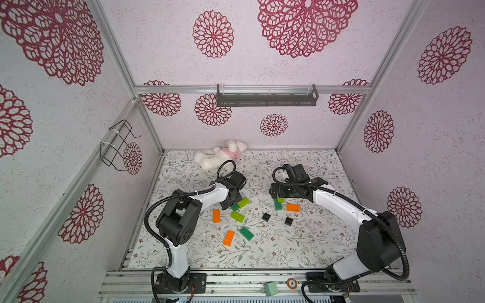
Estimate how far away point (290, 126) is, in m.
1.155
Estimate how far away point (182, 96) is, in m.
0.993
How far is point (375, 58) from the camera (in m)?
0.854
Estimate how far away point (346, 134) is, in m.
1.165
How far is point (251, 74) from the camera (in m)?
0.907
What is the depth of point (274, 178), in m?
0.738
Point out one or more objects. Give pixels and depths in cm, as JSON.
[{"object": "dark green lego brick", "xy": [278, 205], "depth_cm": 96.7}, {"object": "orange lego brick", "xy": [291, 207], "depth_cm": 95.9}, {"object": "dark green lego brick", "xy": [246, 233], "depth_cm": 87.1}, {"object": "orange lego brick", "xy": [228, 240], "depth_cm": 85.1}]
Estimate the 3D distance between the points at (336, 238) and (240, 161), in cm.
66.2
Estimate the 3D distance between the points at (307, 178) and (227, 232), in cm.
44.5
